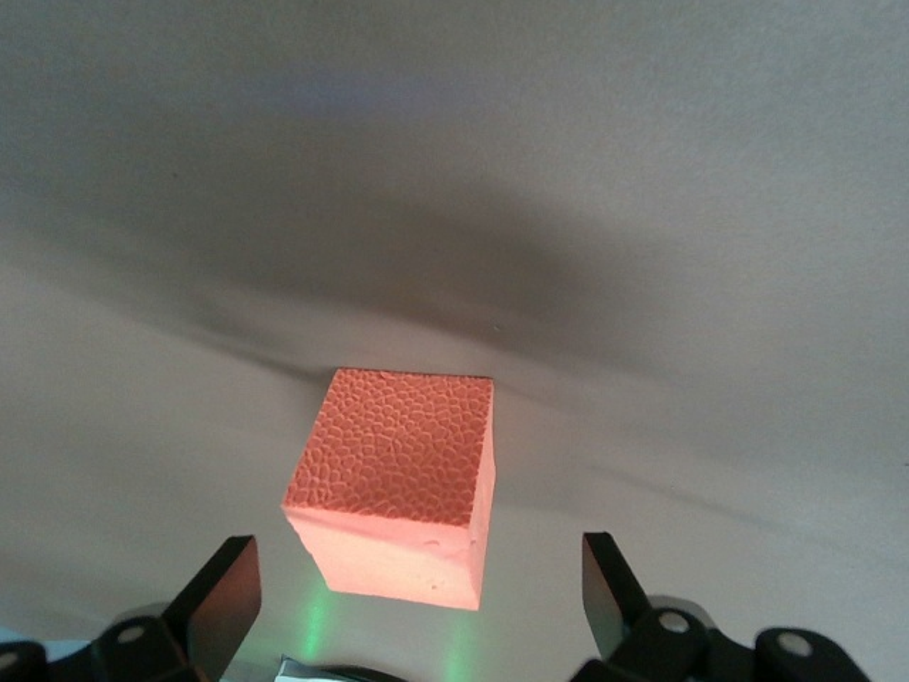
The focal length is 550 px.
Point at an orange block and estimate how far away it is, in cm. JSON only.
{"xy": [389, 490], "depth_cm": 16.5}
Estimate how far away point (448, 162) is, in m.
0.141
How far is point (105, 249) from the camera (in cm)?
18.6
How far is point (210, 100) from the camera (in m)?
0.141
